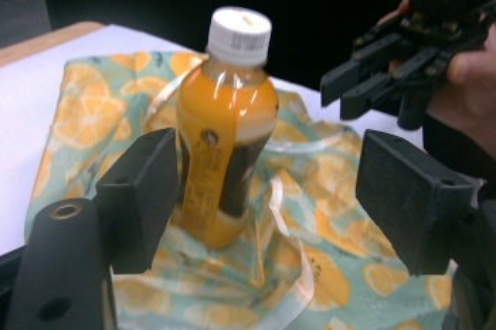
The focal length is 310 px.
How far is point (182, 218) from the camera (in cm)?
21.3
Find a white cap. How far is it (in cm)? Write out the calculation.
Pixel: (240, 26)
Opposite edges: (210, 32), (268, 41)
Span in the image = sqrt((268 - 210)**2 + (41 - 32)**2) = 59 px
True span ~ 2.8 cm
Depth = focal length * true span / span in the image = 310 * 2.8 / 59 = 14.7 cm
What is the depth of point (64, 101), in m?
0.211
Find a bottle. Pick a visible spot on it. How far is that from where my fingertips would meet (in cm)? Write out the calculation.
Where the fingertips would meet: at (261, 146), depth ~ 10.8 cm
Bottle: at (228, 104), depth ~ 15.8 cm
Forward = object depth - fingertip depth = 15.8 - 10.8 = 5.0 cm
Right of the fingertips ~ -1.5 cm
Down from the fingertips ~ -2.4 cm
Straight-line distance = sqrt(forward**2 + right**2 + down**2) = sqrt(5.0**2 + (-1.5)**2 + (-2.4)**2) = 5.7 cm
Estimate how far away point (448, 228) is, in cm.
7.4
